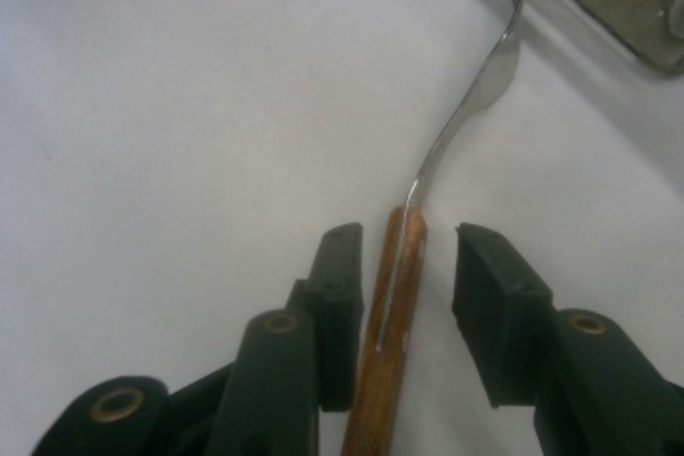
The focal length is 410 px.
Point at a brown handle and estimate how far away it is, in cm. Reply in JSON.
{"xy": [371, 422], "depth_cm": 10.6}
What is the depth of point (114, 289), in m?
0.133
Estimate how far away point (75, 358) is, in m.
0.128
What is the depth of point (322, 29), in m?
0.156
